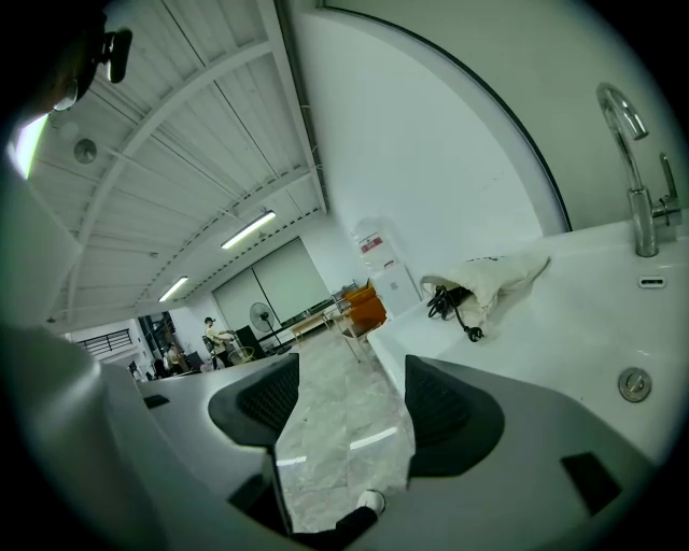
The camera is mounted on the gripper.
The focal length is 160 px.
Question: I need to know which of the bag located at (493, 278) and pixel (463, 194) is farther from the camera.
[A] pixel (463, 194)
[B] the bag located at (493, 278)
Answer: A

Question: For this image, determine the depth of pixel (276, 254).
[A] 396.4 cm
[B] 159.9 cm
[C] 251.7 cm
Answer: A

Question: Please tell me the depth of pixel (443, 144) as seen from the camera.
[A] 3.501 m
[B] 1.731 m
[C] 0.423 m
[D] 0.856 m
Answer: C

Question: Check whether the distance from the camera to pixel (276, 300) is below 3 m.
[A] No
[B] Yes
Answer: A

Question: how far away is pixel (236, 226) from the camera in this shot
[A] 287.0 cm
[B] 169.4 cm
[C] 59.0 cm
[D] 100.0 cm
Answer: A

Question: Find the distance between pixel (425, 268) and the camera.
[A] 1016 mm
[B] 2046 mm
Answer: A

